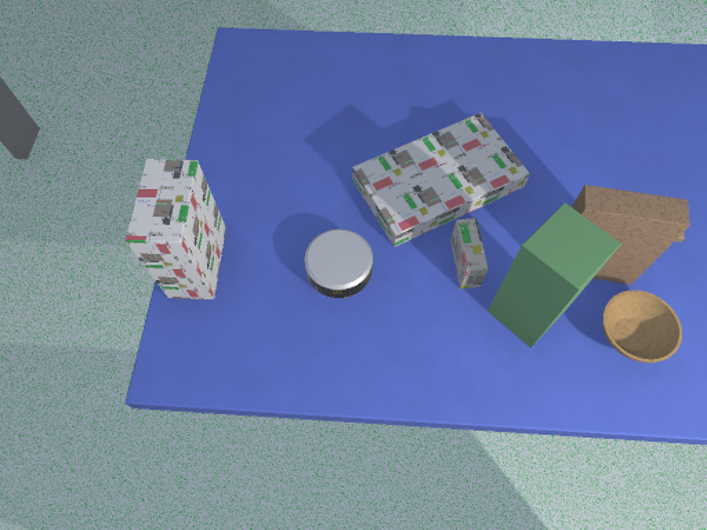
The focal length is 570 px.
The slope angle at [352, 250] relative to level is 0 degrees.
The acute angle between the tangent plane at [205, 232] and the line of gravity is 0 degrees.
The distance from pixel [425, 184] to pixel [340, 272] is 17.3 cm.
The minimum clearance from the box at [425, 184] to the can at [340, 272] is 3.6 cm.
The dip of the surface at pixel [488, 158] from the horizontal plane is 0 degrees.
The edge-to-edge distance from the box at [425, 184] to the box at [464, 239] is 2.5 cm.
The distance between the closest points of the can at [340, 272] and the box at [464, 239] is 10.7 cm.
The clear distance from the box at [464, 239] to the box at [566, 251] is 2.7 cm.
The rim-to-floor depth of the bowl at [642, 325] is 3.1 cm.
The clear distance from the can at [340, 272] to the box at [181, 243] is 11.3 cm.
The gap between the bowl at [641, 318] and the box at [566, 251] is 3.4 cm.
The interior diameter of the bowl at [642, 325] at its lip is 8.2 cm.
